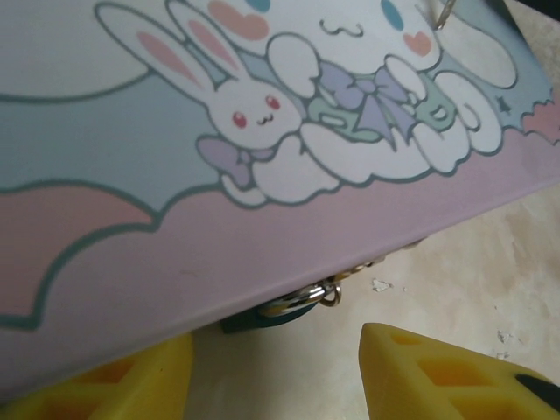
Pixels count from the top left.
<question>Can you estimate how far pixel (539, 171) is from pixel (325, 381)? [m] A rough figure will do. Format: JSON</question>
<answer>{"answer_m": 0.09}</answer>
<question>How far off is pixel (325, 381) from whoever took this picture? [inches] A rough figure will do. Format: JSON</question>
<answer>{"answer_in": 5}</answer>
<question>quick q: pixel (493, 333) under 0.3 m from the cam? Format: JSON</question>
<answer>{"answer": true}</answer>
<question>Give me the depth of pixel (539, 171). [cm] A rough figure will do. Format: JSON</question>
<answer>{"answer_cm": 8}</answer>
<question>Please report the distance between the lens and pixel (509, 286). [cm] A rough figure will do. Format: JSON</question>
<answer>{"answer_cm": 19}</answer>
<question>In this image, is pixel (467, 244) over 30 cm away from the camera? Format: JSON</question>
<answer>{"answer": false}</answer>
